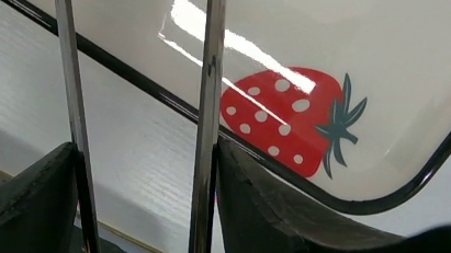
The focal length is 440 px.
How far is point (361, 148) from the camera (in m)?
0.248
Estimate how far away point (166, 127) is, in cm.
23.1
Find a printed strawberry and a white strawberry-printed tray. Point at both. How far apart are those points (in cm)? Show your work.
Printed strawberry: pixel (293, 113), depth ≈ 23.7 cm
White strawberry-printed tray: pixel (369, 38), depth ≈ 23.1 cm
Gap across the image ≈ 5.6 cm
Depth gap = 23.7 - 23.1 = 0.6 cm
Distance = √(gap across the image² + depth gap²) = √(5.6² + 0.6²) = 5.6 cm
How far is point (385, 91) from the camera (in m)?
0.240
